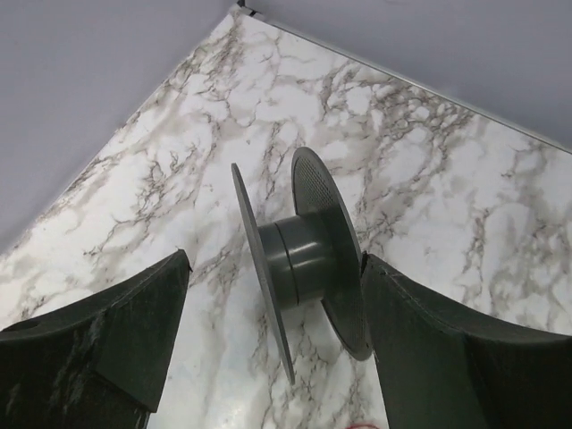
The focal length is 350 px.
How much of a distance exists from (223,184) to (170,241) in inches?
4.00

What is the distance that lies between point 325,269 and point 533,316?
30.3 cm

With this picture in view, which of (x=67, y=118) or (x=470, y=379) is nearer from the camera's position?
(x=470, y=379)

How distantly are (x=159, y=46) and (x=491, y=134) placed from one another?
505mm

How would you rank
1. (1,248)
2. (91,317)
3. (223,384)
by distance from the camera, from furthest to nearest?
(1,248) > (223,384) > (91,317)

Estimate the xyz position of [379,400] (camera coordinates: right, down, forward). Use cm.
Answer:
(9.8, 19.6, 37.3)

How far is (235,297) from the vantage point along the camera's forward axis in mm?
410

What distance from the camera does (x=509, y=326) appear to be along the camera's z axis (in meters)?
0.08

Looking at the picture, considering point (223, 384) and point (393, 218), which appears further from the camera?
point (393, 218)

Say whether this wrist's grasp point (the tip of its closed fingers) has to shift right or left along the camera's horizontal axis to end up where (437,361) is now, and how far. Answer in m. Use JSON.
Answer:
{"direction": "right", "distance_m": 0.039}

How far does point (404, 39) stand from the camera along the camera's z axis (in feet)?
1.80

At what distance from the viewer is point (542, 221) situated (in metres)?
0.47

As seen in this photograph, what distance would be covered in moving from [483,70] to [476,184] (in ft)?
0.61

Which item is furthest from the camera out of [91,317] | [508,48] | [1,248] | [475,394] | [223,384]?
[508,48]

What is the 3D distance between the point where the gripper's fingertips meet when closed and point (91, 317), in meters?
0.08

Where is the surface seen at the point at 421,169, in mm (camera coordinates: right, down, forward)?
(187, -69, 490)

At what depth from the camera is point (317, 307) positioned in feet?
1.34

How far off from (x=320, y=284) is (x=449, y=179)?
29.7cm

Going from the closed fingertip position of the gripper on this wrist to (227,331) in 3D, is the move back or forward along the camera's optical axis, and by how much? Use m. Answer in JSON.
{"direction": "forward", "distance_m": 0.245}

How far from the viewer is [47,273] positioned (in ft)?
1.35

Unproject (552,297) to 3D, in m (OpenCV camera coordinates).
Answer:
(0.325, 0.096, 0.426)

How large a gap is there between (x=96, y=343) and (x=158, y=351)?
4.1 cm

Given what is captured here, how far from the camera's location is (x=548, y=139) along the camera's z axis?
0.53 metres

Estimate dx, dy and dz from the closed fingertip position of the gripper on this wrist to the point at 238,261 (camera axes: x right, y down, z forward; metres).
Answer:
(-0.055, 0.033, 0.278)

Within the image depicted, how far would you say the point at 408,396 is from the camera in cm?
9.4

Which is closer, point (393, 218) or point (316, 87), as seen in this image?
point (393, 218)

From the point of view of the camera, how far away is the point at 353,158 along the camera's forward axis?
19.36 inches
